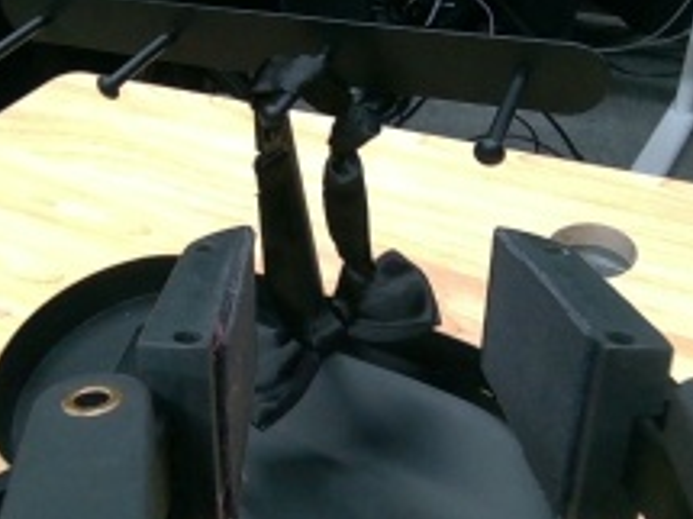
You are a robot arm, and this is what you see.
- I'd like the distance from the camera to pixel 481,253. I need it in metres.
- 0.427m
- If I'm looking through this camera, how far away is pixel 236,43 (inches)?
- 10.0in
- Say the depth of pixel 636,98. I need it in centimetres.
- 171.5cm
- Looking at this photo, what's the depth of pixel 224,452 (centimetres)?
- 7.8cm
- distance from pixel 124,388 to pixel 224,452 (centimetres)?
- 1.4cm
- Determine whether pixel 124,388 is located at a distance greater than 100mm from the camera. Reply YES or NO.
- NO
